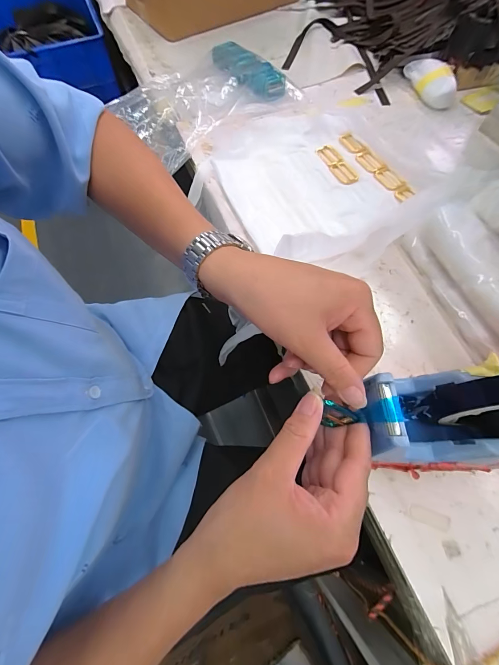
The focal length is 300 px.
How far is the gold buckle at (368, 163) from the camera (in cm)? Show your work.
Edge pixels: (364, 150), (386, 171)
Actual size ~ 4.8 cm
Size in the image = sqrt((386 - 364)**2 + (171 - 150)**2) = 30 px
Distance = focal length * actual size / size in the image = 300 * 4.8 / 30 = 48.0 cm
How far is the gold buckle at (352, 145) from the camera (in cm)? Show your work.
Edge pixels: (342, 135), (360, 152)
Actual size ~ 4.2 cm
Size in the image = sqrt((360 - 342)**2 + (152 - 135)**2) = 25 px
Distance = focal length * actual size / size in the image = 300 * 4.2 / 25 = 50.4 cm
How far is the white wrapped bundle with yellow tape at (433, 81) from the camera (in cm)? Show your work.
Edge pixels: (404, 77), (455, 77)
Actual size ~ 9.3 cm
Size in the image = 455 - 404 = 51 px
Distance = focal length * actual size / size in the image = 300 * 9.3 / 51 = 54.7 cm
